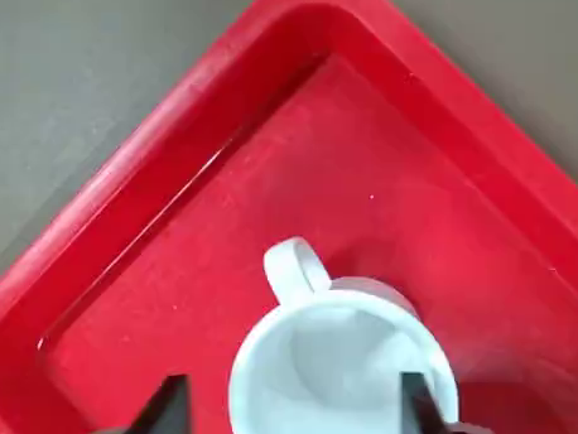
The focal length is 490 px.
required lateral move for the white cup: right
jaw tips to the white cup forward along the approach axis (cm): 4.2
Gripper-view vertical move to the red tray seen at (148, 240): up
vertical aim offset for the white cup, gripper frame (cm; positive means up): -2.4
